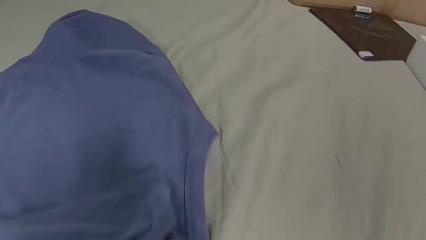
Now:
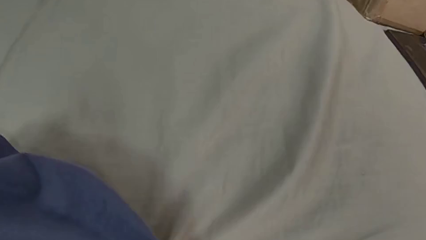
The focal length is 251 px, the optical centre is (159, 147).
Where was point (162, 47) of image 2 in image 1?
[160, 25]
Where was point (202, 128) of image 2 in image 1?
[176, 49]
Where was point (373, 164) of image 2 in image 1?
[272, 60]
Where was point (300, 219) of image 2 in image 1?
[222, 76]
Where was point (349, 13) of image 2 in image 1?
[278, 2]
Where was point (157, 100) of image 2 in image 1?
[157, 42]
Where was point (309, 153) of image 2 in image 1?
[228, 55]
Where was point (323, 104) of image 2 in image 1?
[240, 39]
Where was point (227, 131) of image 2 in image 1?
[187, 49]
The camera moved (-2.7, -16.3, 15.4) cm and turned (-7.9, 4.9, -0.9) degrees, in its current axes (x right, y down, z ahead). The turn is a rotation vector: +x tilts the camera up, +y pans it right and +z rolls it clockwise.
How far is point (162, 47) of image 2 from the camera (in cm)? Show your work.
In image 1: (160, 25)
Lens distortion: too large to triangulate
Depth ≈ 17.7 cm
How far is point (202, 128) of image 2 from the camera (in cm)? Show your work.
In image 1: (176, 49)
Lens distortion: too large to triangulate
Depth ≈ 14.8 cm
